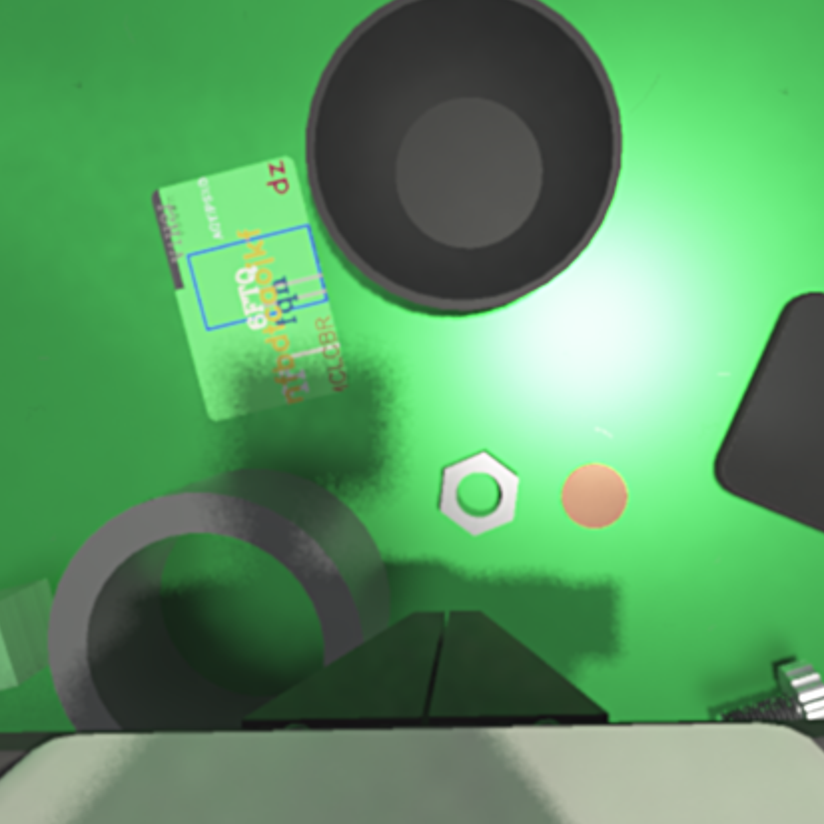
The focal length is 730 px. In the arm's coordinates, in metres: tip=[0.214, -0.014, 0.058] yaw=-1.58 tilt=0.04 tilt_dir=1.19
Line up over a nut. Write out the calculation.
Nut: pixel (479, 515)
Where the gripper would land: (472, 531)
Offset right in the image ~ 0.003 m
Offset up in the image ~ 0.005 m
Image right, in the arm's axes = (cos(yaw), sin(yaw)) = (cos(-1.58), sin(-1.58)) = (-0.009, -1.000)
Image up, in the arm's axes = (-sin(yaw), cos(yaw)) = (1.000, -0.009)
Move = offset right * image right + offset up * image up = 0.003 * (-0.009, -1.000) + 0.005 * (1.000, -0.009) = (0.005, -0.003) m
Goal = tip + move = (0.214, -0.014) + (0.005, -0.003) = (0.219, -0.017) m
Distance to move = sqrt(0.005**2 + (-0.003)**2) = 0.006 m
Lined up already (within 0.02 m)? 0.006 < 0.02, so yes
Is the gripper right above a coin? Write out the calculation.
Coin: pixel (595, 495)
Where the gripper would land: (472, 531)
Offset right in the image ~ 0.045 m
Offset up in the image ~ 0.010 m
Image right, in the arm's axes = (cos(yaw), sin(yaw)) = (cos(-1.58), sin(-1.58)) = (-0.009, -1.000)
Image up, in the arm's axes = (-sin(yaw), cos(yaw)) = (1.000, -0.009)
Move = offset right * image right + offset up * image up = 0.045 * (-0.009, -1.000) + 0.010 * (1.000, -0.009) = (0.010, -0.045) m
Goal = tip + move = (0.214, -0.014) + (0.010, -0.045) = (0.224, -0.059) m
Distance to move = sqrt(0.010**2 + (-0.045)**2) = 0.046 m
Lined up (within 0.02 m)? 0.046 >= 0.02, so no
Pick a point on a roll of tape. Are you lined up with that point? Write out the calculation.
Roll of tape: pixel (124, 617)
Where the gripper would land: (472, 531)
Offset right in the image ~ -0.121 m
Offset up in the image ~ -0.025 m
Image right, in the arm's axes = (cos(yaw), sin(yaw)) = (cos(-1.58), sin(-1.58)) = (-0.009, -1.000)
Image up, in the arm's axes = (-sin(yaw), cos(yaw)) = (1.000, -0.009)
Move = offset right * image right + offset up * image up = -0.121 * (-0.009, -1.000) + (-0.025) * (1.000, -0.009) = (-0.024, 0.121) m
Goal = tip + move = (0.214, -0.014) + (-0.024, 0.121) = (0.190, 0.107) m
Distance to move = sqrt((-0.024)**2 + 0.121**2) = 0.123 m
Lined up (within 0.02 m)? 0.123 >= 0.02, so no
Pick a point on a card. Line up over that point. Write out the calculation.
Card: pixel (250, 288)
Where the gripper would land: (472, 531)
Offset right in the image ~ -0.080 m
Offset up in the image ~ 0.088 m
Image right, in the arm's axes = (cos(yaw), sin(yaw)) = (cos(-1.58), sin(-1.58)) = (-0.009, -1.000)
Image up, in the arm's axes = (-sin(yaw), cos(yaw)) = (1.000, -0.009)
Move = offset right * image right + offset up * image up = -0.080 * (-0.009, -1.000) + 0.088 * (1.000, -0.009) = (0.089, 0.079) m
Goal = tip + move = (0.214, -0.014) + (0.089, 0.079) = (0.303, 0.065) m
Distance to move = sqrt(0.089**2 + 0.079**2) = 0.119 m
Lined up already (within 0.02 m)? 0.119 >= 0.02, so no
